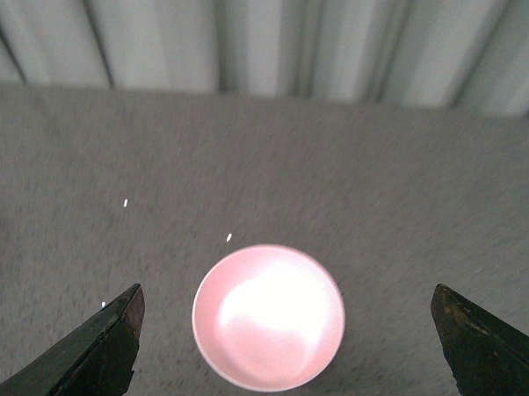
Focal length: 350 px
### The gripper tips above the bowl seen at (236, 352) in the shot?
Yes.

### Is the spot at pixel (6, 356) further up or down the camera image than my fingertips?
Down.

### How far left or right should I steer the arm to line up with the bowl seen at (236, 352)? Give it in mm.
Left by 22 mm.

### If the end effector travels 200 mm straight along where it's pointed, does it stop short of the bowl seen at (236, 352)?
No.

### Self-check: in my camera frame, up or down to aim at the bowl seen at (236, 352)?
Down.

